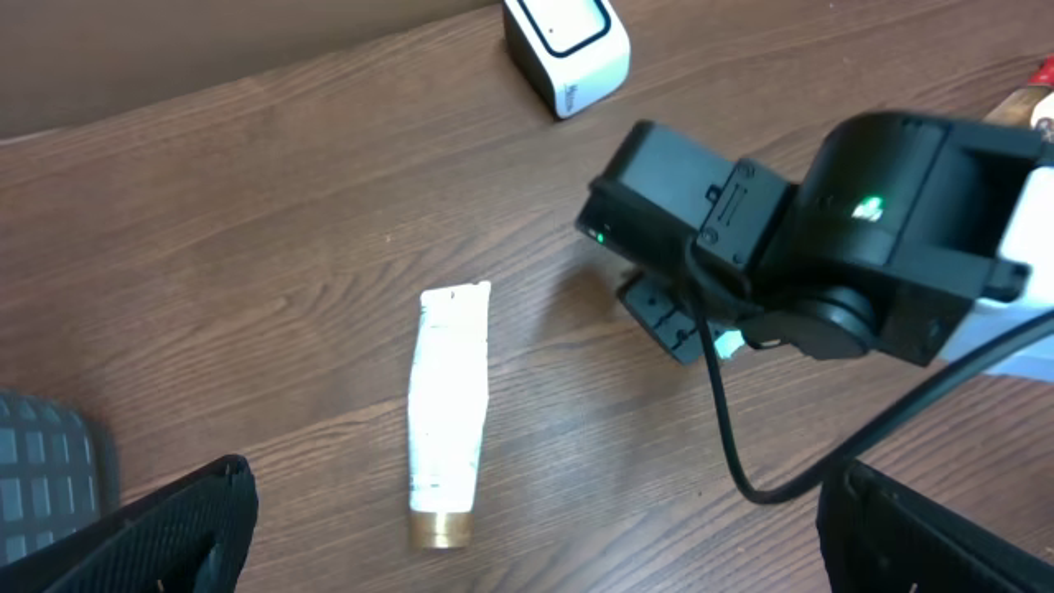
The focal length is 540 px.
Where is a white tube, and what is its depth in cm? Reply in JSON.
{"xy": [448, 373], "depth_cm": 44.7}
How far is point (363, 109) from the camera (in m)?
0.56
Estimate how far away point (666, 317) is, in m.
0.36
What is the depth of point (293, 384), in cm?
47.8
